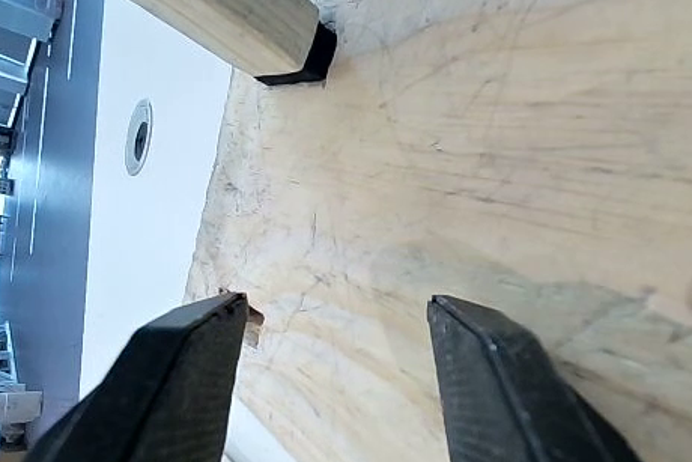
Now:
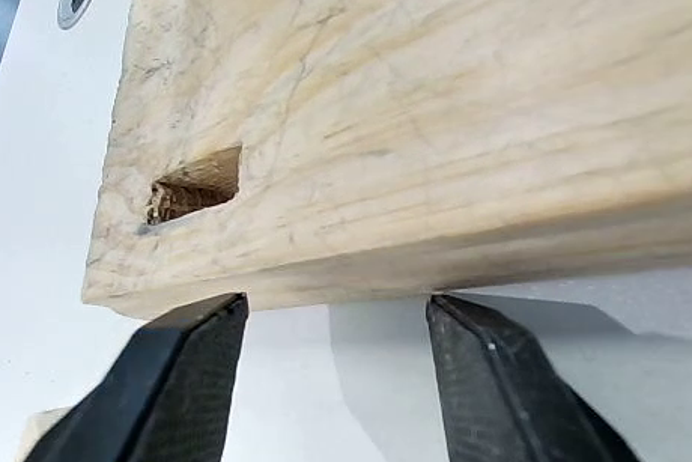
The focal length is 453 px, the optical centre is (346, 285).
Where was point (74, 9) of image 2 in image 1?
[137, 158]
